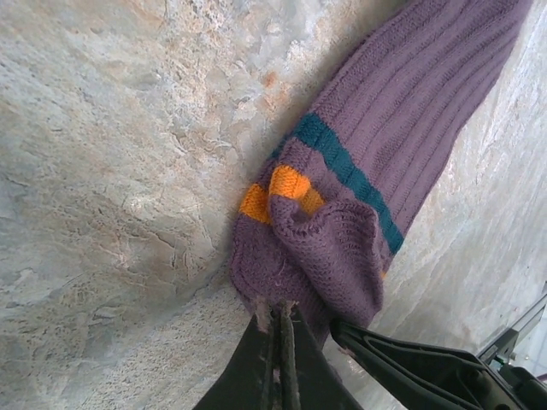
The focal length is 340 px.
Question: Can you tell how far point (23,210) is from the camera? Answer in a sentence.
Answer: From where the picture was taken, point (23,210) is about 7.0 cm away.

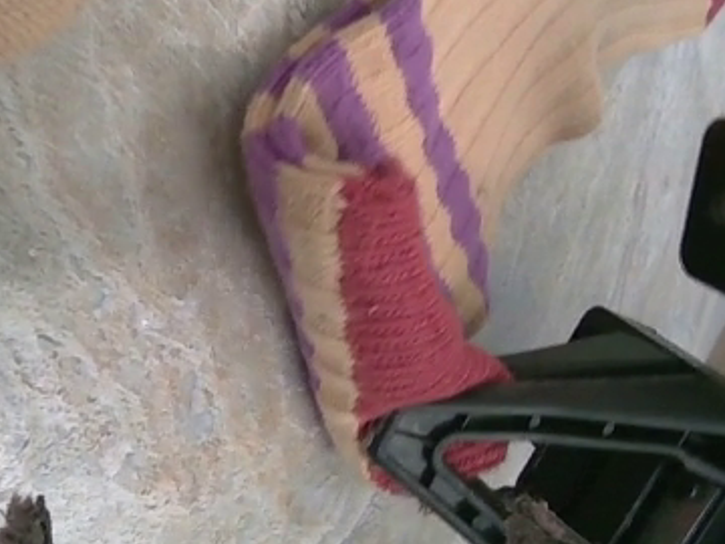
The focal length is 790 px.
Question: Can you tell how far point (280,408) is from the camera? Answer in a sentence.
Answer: From where the picture was taken, point (280,408) is about 16.3 cm away.

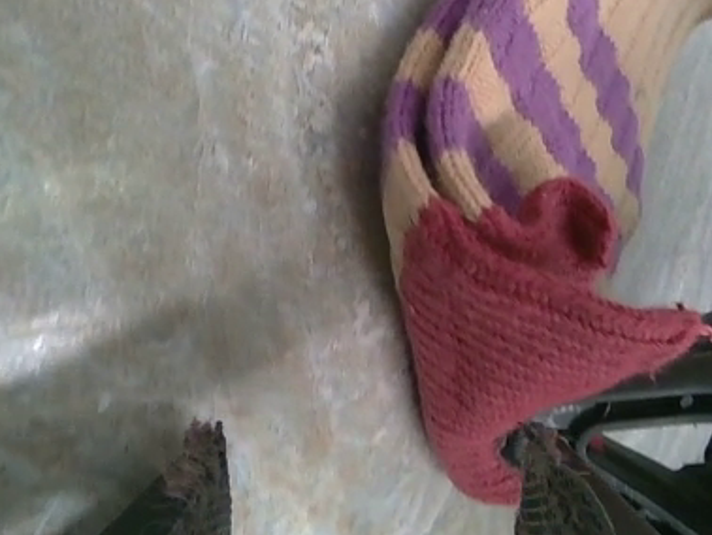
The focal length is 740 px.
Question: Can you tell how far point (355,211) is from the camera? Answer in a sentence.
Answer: From where the picture was taken, point (355,211) is about 11.3 cm away.

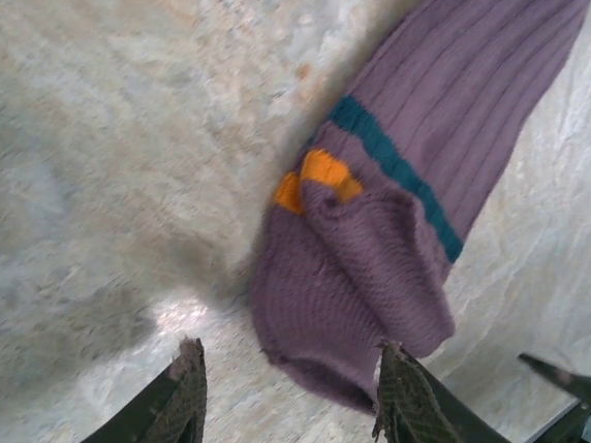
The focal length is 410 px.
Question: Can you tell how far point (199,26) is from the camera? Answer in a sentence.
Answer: From where the picture was taken, point (199,26) is about 9.7 cm away.

